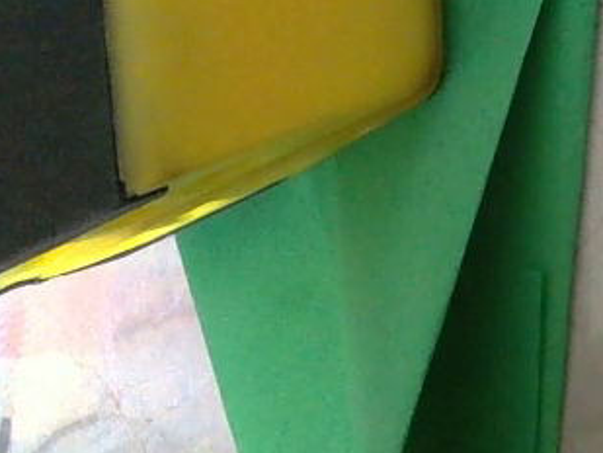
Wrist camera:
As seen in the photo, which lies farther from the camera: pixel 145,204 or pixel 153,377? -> Pixel 153,377 sits farther back.
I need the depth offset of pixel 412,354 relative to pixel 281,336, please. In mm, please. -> Approximately -37 millimetres.
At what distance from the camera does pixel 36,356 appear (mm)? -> It's about 289 millimetres away.
